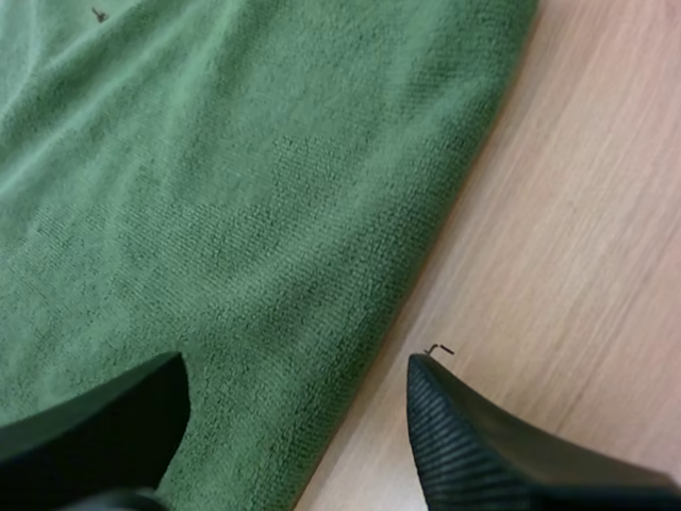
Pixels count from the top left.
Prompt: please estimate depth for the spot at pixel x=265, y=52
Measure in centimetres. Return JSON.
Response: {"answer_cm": 19.1}

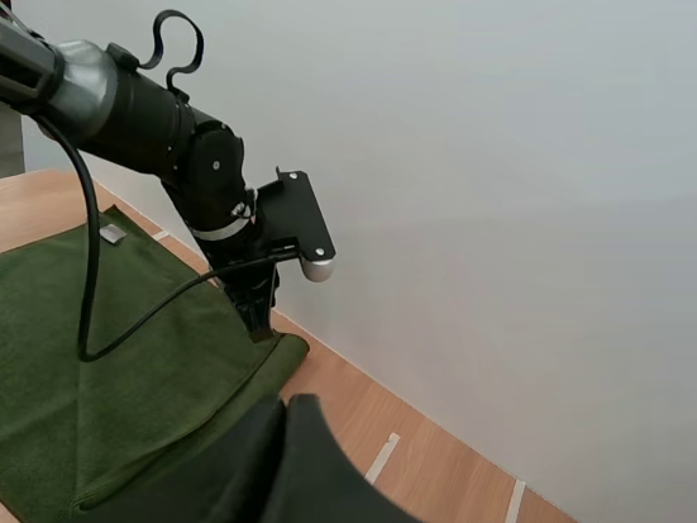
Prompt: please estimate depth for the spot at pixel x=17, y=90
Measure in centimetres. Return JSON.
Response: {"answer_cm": 27.5}

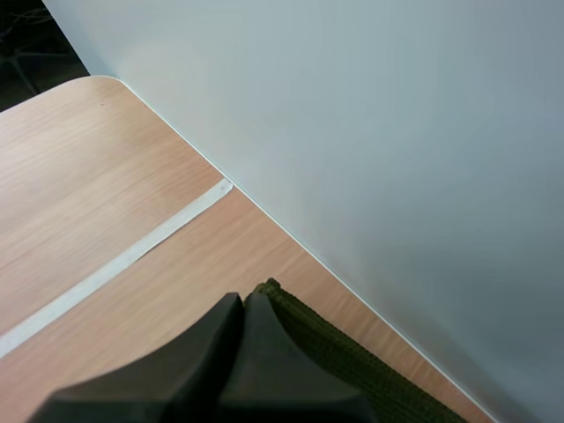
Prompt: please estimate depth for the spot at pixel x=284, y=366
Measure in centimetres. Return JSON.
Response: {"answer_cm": 6.6}

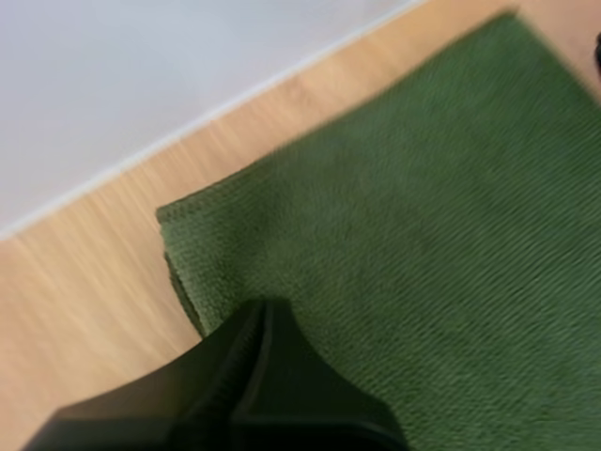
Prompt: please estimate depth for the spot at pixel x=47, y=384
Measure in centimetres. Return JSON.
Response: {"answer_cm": 13.7}

